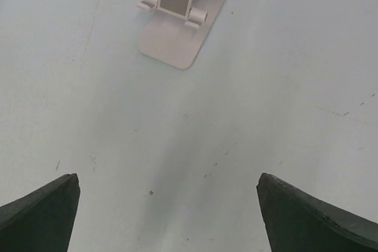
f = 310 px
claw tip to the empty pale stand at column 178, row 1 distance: 21.3 centimeters
